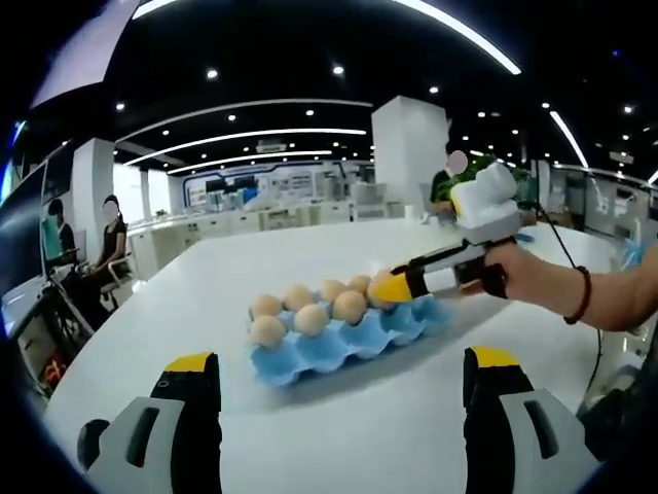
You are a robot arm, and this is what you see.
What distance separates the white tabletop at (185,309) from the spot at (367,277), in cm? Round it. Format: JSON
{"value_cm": 34}

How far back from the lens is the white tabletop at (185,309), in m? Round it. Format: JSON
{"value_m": 0.33}

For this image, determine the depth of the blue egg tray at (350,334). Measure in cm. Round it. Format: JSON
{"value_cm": 22}

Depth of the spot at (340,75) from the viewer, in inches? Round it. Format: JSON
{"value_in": 105}

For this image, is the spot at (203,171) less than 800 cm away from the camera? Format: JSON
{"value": true}

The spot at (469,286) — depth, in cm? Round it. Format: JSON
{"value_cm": 22}

